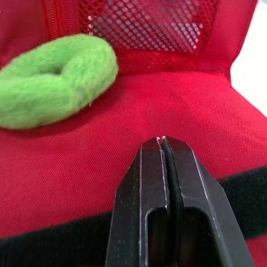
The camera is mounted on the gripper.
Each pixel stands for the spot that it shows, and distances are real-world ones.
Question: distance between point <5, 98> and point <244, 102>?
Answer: 128 mm.

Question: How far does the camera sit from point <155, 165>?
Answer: 70 mm.

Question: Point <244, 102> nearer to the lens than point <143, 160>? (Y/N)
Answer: N.

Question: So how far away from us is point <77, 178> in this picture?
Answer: 90 mm.

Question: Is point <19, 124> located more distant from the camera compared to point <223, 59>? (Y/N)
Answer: N.

